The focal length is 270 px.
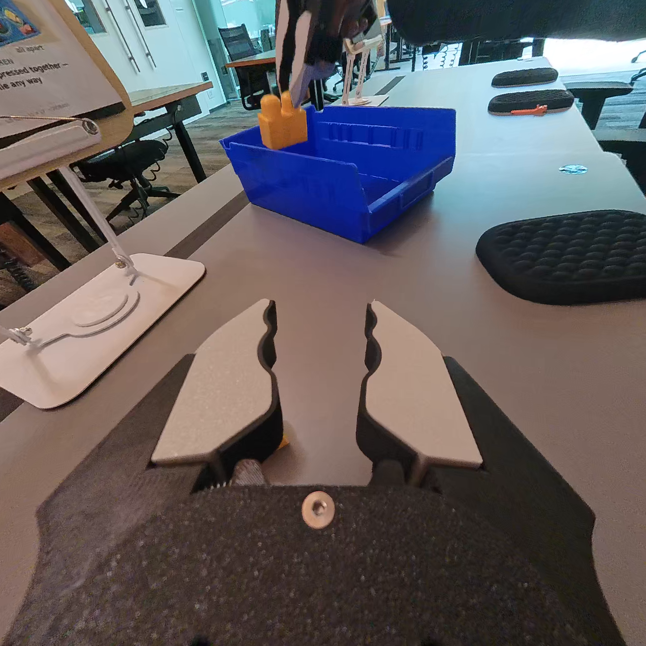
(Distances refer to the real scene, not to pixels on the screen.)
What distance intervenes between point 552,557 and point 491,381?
0.619 feet

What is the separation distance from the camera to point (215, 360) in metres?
0.09

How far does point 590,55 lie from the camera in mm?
3440

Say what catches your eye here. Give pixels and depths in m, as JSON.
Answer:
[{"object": "printed sheet", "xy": [38, 59], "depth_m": 0.237}, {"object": "grey table", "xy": [314, 272], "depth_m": 0.335}]

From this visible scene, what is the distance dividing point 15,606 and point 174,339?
0.653 feet

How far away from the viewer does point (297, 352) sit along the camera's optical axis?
0.26 metres

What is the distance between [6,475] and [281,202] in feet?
1.37

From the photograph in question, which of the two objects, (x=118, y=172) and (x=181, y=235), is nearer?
(x=181, y=235)

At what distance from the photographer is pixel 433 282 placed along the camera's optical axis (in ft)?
0.97

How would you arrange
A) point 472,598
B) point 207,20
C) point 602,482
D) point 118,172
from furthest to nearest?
point 207,20 > point 118,172 > point 602,482 > point 472,598

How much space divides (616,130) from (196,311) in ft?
3.03

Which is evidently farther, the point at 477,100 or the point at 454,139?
the point at 477,100

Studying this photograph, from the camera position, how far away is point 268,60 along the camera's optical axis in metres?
2.51

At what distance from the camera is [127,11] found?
146.23 inches

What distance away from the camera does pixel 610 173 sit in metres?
0.40

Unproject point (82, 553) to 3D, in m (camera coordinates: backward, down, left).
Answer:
(-0.046, 0.039, 0.041)

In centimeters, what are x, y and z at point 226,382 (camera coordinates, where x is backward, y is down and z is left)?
(-8.0, 1.7, 2.8)

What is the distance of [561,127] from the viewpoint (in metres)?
0.55
